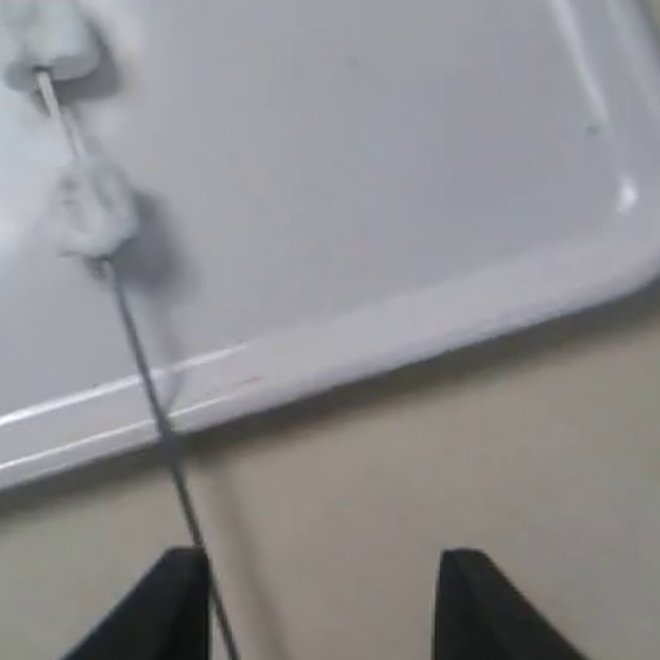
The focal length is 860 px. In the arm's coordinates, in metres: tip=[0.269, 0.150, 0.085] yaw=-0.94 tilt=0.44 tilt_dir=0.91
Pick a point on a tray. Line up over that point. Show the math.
Tray: at (385, 184)
Going straight down, the gripper lands at: (370, 537)
Gap right in the picture ≈ 0.001 m
Gap up in the picture ≈ 0.092 m
Picture right, in the arm's axes = (cos(yaw), sin(yaw)) = (cos(-0.94), sin(-0.94)) = (0.590, -0.808)
Picture up, in the arm's axes = (-sin(yaw), cos(yaw)) = (0.808, 0.590)
Move = gap right × picture right + gap up × picture up = 0.001 × (0.590, -0.808) + 0.092 × (0.808, 0.590) = (0.075, 0.053) m
New position = tip + move = (0.269, 0.150) + (0.075, 0.053) = (0.344, 0.203) m
Length of the move = √(0.075² + 0.053²) = 0.092 m
Lined up to begin with (within 0.02 m)? 0.092 ≥ 0.02, so no
